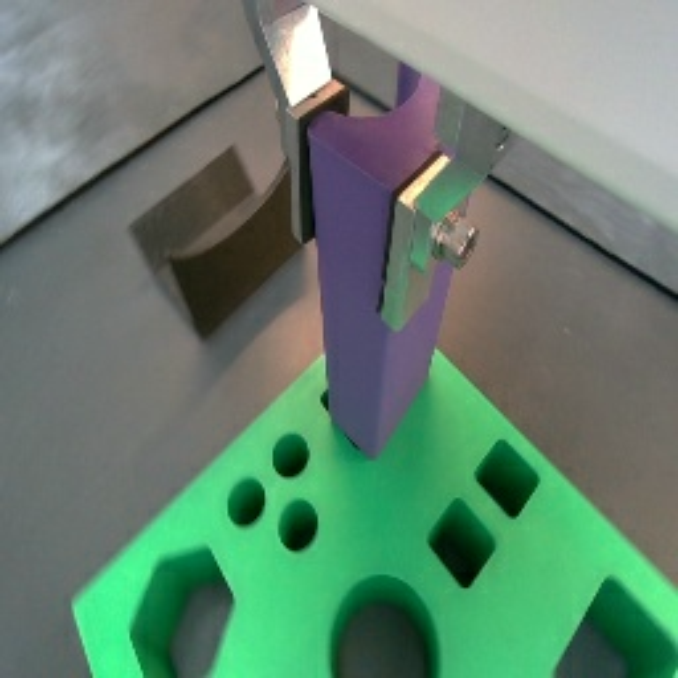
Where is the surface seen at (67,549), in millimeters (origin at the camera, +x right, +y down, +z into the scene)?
(-179, 106, 278)

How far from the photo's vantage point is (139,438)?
0.31 m

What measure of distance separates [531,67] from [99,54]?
499 mm

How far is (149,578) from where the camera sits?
21.8 centimetres

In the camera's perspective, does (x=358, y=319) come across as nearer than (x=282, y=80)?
No

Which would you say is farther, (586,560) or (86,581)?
(86,581)

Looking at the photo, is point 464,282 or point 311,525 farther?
point 464,282

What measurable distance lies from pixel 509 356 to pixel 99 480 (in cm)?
31.6

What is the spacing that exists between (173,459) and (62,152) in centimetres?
30.8

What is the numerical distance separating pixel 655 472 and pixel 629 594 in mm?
106

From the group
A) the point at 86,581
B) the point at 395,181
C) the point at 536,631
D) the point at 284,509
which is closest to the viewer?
the point at 395,181

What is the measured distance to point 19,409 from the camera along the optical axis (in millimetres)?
334

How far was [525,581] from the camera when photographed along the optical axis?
8.01 inches

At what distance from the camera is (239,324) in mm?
356

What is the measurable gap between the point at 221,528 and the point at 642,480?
0.882ft

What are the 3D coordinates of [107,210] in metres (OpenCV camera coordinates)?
(-0.239, -0.105, 0.439)

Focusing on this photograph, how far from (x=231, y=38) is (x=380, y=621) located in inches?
20.20

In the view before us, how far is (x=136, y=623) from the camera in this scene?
0.21 meters

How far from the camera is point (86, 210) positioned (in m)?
0.44

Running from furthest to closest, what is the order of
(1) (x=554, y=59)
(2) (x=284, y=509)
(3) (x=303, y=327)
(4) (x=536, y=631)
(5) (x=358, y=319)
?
(3) (x=303, y=327) > (2) (x=284, y=509) > (4) (x=536, y=631) > (5) (x=358, y=319) > (1) (x=554, y=59)

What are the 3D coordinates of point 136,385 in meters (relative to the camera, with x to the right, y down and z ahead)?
(-0.158, 0.026, 0.335)

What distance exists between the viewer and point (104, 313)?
0.37 m

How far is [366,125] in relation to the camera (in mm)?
130
